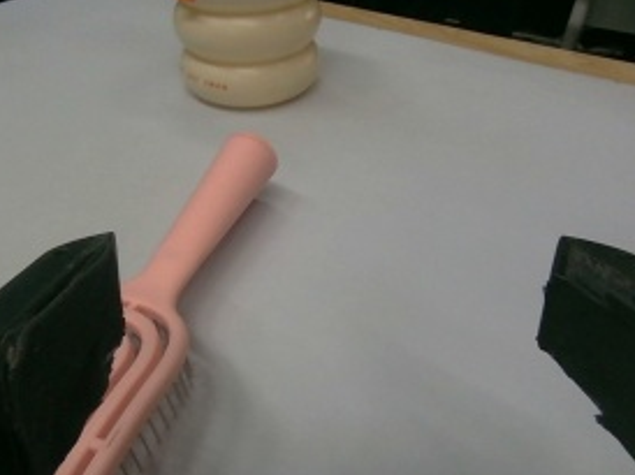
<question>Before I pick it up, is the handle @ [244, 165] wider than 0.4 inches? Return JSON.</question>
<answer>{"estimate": true}</answer>
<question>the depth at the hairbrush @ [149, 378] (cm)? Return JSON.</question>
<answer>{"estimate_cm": 16}</answer>
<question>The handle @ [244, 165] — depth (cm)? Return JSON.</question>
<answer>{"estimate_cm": 24}</answer>
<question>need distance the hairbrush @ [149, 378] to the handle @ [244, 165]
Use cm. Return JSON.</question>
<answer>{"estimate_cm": 12}</answer>
